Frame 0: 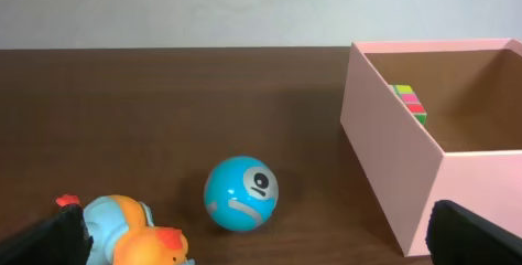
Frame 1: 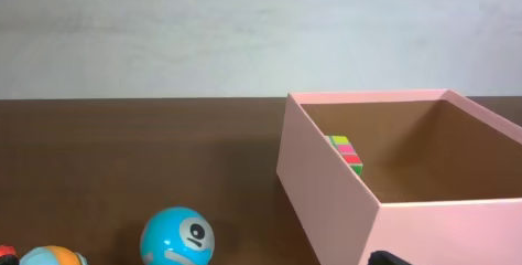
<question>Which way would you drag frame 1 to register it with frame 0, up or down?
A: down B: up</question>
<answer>B</answer>
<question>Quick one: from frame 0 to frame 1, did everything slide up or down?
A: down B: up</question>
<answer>A</answer>
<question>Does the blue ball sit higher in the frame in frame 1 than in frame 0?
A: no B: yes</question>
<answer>A</answer>
